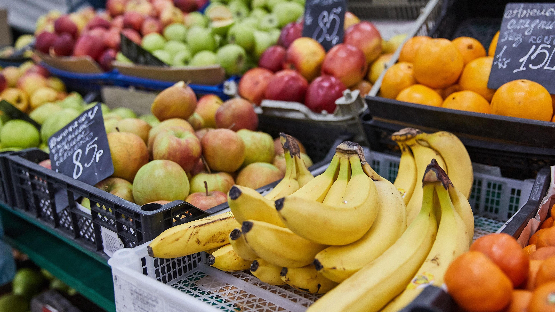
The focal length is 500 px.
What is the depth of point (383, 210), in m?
0.55
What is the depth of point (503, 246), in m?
0.45
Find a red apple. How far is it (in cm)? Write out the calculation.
Location: (345, 64)
Endpoints: (326, 56), (365, 72)
Apparent size = √((365 - 326)² + (72 - 56)²) = 42 px
Real size ≈ 8.4 cm
Distance from the camera = focal length × real size / apparent size = 500 × 8.4 / 42 = 100.0 cm
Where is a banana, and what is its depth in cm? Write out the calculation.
Location: (372, 239)
Endpoints: (333, 280), (397, 191)
Apparent size = √((397 - 333)² + (280 - 191)²) = 110 px
Real size ≈ 11.4 cm
Distance from the camera = focal length × real size / apparent size = 500 × 11.4 / 110 = 51.8 cm
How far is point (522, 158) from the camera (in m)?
0.69
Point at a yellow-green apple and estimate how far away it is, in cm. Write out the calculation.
Location: (160, 182)
Endpoints: (133, 187), (187, 178)
Apparent size = √((187 - 133)² + (187 - 178)²) = 55 px
Real size ≈ 7.7 cm
Distance from the camera = focal length × real size / apparent size = 500 × 7.7 / 55 = 70.0 cm
